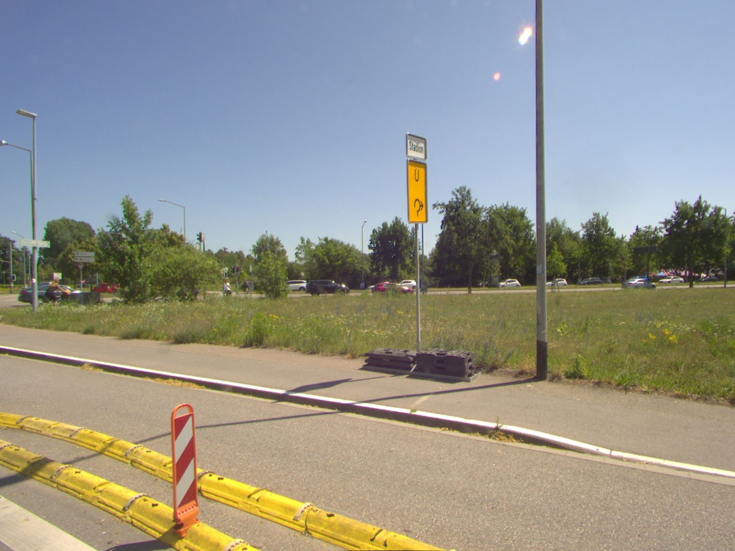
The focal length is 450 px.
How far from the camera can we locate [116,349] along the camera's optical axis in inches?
401

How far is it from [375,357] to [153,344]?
6219 millimetres

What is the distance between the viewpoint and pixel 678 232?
5251 cm

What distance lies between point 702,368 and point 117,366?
9.61m

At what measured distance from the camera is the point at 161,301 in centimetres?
2509

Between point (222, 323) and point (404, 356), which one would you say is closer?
point (404, 356)

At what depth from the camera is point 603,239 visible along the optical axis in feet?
254

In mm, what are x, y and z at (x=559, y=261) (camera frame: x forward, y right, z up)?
(47964, 20826, 1426)

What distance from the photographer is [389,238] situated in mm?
68246

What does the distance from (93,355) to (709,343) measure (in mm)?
12687

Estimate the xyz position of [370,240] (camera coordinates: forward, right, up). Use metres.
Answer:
(70.71, 0.46, 5.19)

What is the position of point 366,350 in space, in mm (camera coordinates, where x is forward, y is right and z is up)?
(8444, -3, -1354)

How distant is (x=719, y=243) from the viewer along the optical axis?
164 ft

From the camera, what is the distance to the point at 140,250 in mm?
25415

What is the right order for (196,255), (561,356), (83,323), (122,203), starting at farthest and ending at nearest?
(196,255) → (122,203) → (83,323) → (561,356)

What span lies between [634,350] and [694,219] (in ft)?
182

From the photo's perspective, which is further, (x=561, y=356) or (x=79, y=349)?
(x=79, y=349)

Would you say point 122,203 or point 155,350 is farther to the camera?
point 122,203

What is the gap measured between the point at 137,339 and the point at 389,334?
6.63 m

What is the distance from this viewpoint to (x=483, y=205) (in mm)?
45265

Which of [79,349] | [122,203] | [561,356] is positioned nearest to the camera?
[561,356]

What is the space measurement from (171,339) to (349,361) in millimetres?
5666

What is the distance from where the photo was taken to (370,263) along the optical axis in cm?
7729
